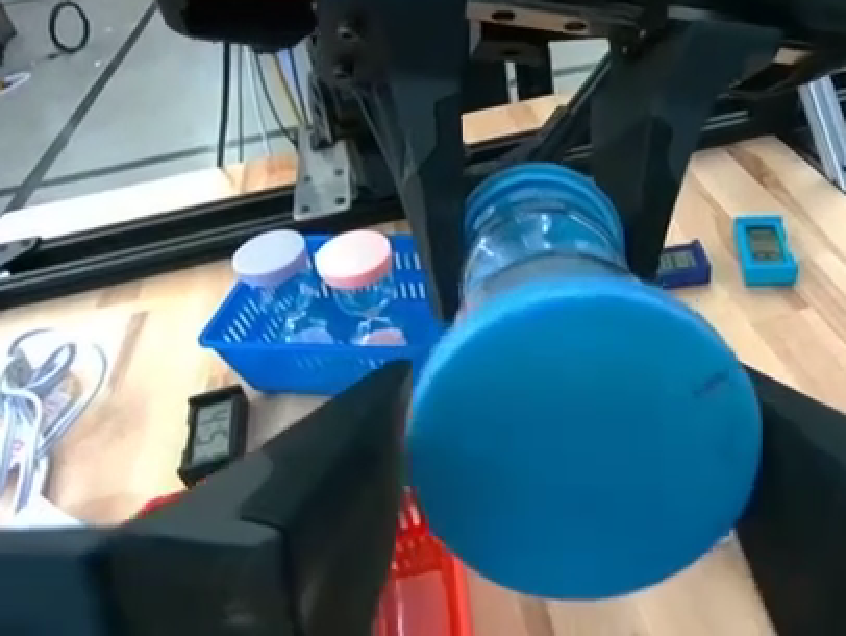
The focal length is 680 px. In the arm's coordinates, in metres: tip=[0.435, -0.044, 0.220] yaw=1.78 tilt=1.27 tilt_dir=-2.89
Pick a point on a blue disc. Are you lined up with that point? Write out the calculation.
Blue disc: pixel (586, 416)
Spot straight below the gripper: (564, 384)
Offset right in the image: about 0.003 m
Offset up in the image: about -0.021 m
Image right, in the arm's axes = (cos(yaw), sin(yaw)) = (cos(1.78), sin(1.78)) = (-0.208, 0.978)
Image up, in the arm's axes = (-sin(yaw), cos(yaw)) = (-0.978, -0.208)
Move = offset right * image right + offset up * image up = 0.003 * (-0.208, 0.978) + (-0.021) * (-0.978, -0.208) = (0.020, 0.007) m
Target = tip + move = (0.435, -0.044) + (0.020, 0.007) = (0.455, -0.037) m
Length of the move = sqrt(0.020^2 + 0.007^2) = 0.021 m
Lined up (within 0.02 m)? 0.021 >= 0.02, so no
